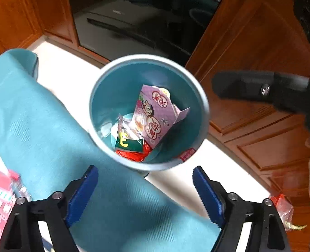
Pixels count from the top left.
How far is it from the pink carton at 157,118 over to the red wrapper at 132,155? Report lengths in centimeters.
About 12.4 cm apart.

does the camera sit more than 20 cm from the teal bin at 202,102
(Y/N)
Y

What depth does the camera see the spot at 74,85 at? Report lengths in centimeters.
Around 68.3 cm.

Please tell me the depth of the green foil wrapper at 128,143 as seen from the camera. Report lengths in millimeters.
Maybe 401 mm.

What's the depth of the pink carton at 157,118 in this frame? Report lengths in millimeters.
Looks like 346 mm.

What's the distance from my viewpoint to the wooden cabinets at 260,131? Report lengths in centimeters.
Roughly 44.1 cm from the viewpoint.

